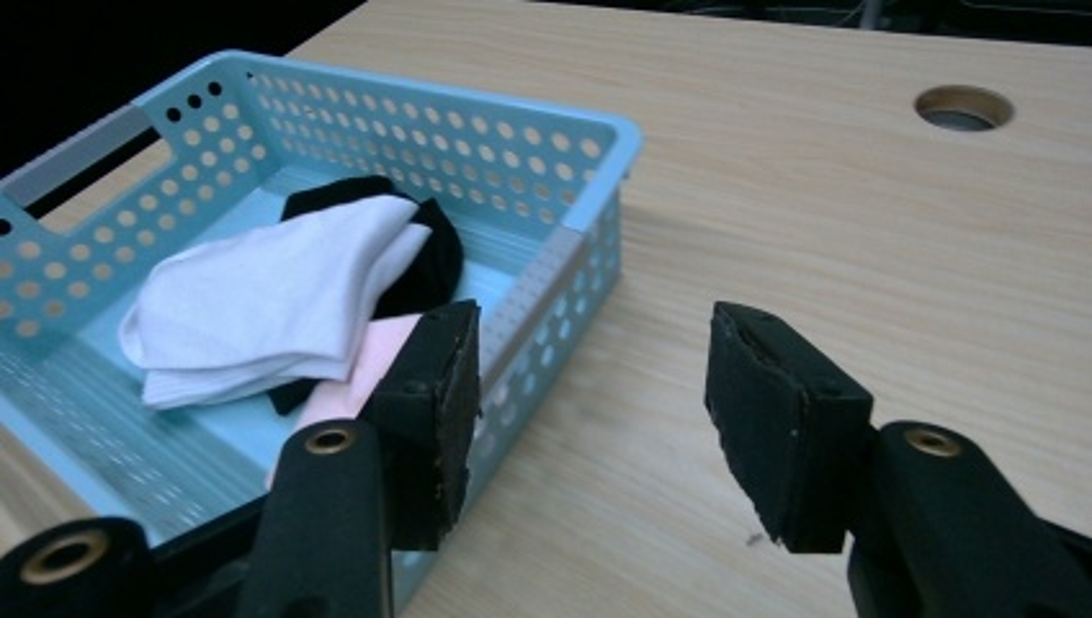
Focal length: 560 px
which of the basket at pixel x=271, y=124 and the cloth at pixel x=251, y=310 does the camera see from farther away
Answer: The basket
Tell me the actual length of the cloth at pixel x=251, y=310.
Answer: 5.5 inches
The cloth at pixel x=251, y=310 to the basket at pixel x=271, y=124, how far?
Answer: 6.5 inches
